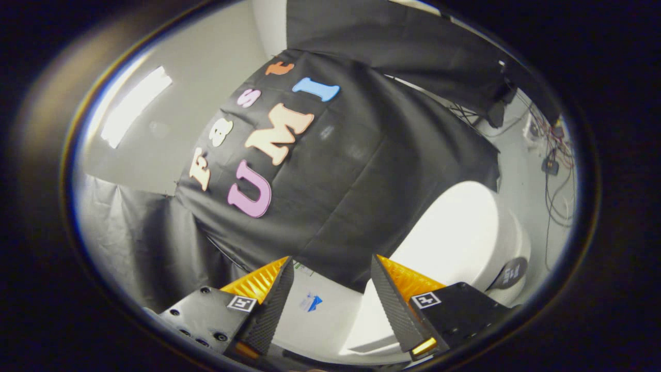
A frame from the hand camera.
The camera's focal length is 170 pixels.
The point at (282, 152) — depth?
It's roughly 78.9 cm from the lens.

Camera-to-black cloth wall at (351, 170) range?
73.3 cm or so.

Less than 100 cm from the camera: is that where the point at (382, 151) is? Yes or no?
Yes.

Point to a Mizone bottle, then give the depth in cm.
I don't see any Mizone bottle in this image.

